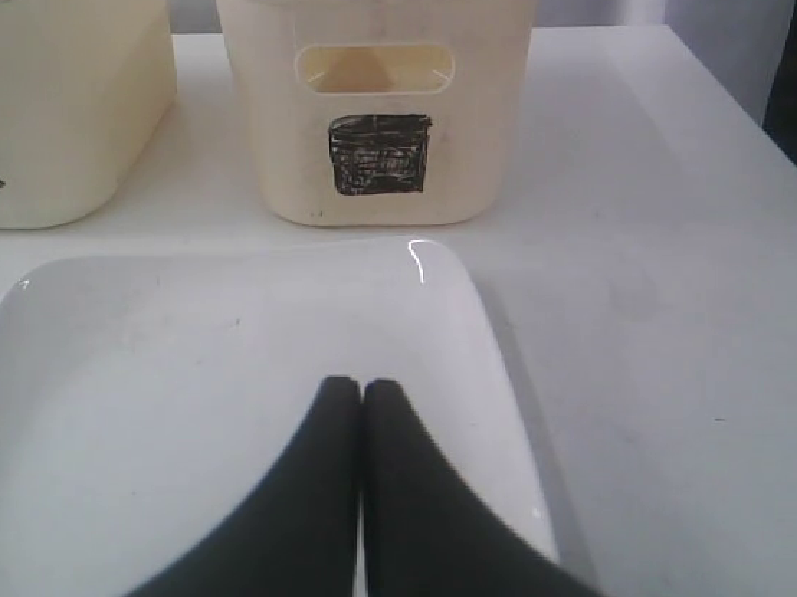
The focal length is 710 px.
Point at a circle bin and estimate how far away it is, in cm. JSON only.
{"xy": [379, 72], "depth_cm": 61.5}
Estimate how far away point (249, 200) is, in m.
0.483
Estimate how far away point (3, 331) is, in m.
0.368
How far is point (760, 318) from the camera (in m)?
0.369
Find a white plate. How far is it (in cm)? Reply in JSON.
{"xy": [133, 392], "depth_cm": 34.5}
